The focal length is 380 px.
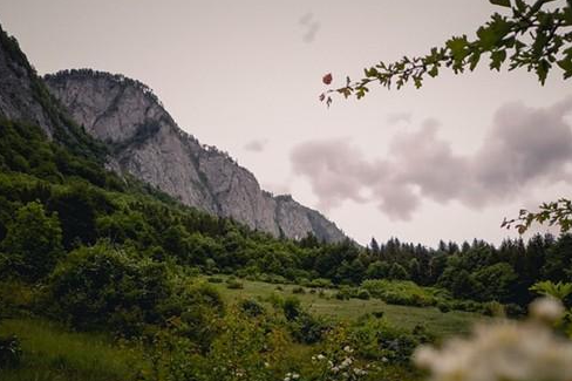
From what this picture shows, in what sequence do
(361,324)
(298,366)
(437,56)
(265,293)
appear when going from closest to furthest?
(437,56) < (298,366) < (361,324) < (265,293)

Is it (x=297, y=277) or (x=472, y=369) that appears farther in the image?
(x=297, y=277)

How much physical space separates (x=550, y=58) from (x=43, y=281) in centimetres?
1818

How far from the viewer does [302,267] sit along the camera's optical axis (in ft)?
253

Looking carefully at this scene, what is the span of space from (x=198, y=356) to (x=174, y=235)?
47559mm

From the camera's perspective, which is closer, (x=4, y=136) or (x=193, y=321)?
(x=193, y=321)

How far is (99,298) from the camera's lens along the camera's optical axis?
12.7 metres

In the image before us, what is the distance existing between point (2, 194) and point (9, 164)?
29.6 meters

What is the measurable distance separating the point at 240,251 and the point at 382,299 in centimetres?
3666

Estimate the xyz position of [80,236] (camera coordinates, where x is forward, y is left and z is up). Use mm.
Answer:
(30117, 15659, -3501)

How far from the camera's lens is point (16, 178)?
46.4 metres

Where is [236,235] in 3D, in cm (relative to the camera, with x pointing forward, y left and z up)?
(7767, 992, -900)

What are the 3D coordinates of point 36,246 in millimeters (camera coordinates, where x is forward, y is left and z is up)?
(18056, 11303, -2567)

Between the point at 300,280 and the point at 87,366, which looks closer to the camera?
the point at 87,366

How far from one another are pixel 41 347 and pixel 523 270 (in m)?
55.6

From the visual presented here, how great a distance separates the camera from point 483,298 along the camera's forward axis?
4898 centimetres

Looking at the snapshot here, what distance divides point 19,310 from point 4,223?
15432 millimetres

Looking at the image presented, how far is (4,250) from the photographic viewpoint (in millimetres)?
19623

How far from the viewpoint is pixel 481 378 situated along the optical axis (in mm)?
622

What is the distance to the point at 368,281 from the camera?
5961 cm

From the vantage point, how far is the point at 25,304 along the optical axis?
1230 centimetres

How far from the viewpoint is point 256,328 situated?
29.9ft

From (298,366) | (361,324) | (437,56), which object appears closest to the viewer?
(437,56)
